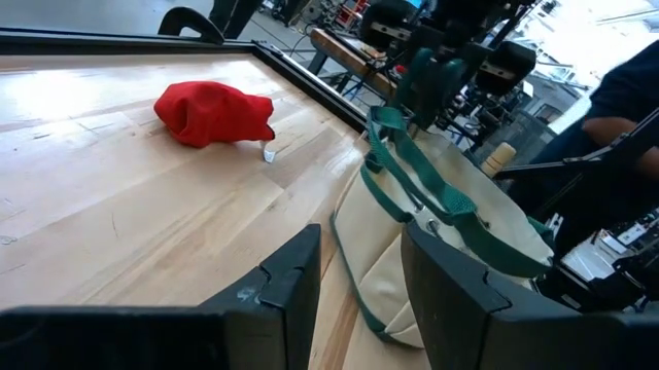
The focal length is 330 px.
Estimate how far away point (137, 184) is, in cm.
28.2
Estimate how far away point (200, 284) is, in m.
0.24
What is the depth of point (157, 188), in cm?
29.1
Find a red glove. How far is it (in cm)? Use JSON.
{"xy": [209, 113], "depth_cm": 34.7}
